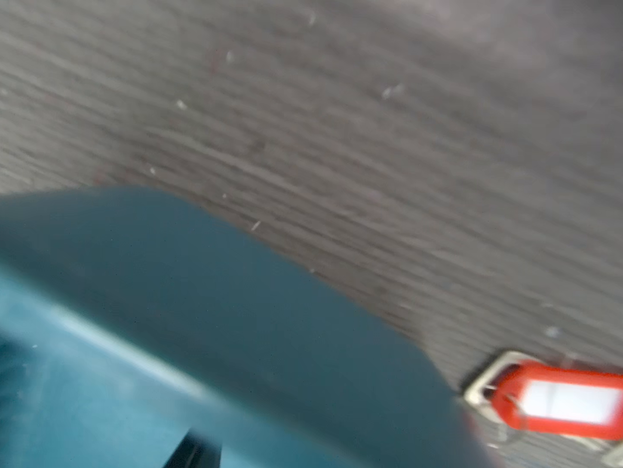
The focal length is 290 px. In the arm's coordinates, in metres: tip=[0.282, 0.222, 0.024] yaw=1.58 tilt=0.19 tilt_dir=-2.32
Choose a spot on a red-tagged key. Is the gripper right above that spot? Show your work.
Red-tagged key: at (573, 399)
Where the gripper would land: (292, 393)
Gap right in the picture ≈ 0.087 m
Gap up in the picture ≈ 0.013 m, ignoring height (the point only appears below the landing spot because of the viewpoint)
Picture right, in the arm's axes = (cos(yaw), sin(yaw)) = (cos(1.58), sin(1.58)) = (-0.009, 1.000)
Picture up, in the arm's axes = (-sin(yaw), cos(yaw)) = (-1.000, -0.009)
Move = gap right × picture right + gap up × picture up = 0.087 × (-0.009, 1.000) + 0.013 × (-1.000, -0.009) = (-0.014, 0.087) m
New position = tip + move = (0.282, 0.222) + (-0.014, 0.087) = (0.268, 0.309) m
Distance to move = √((-0.014)² + 0.087²) = 0.088 m
Lined up (within 0.02 m)? 0.088 ≥ 0.02, so no
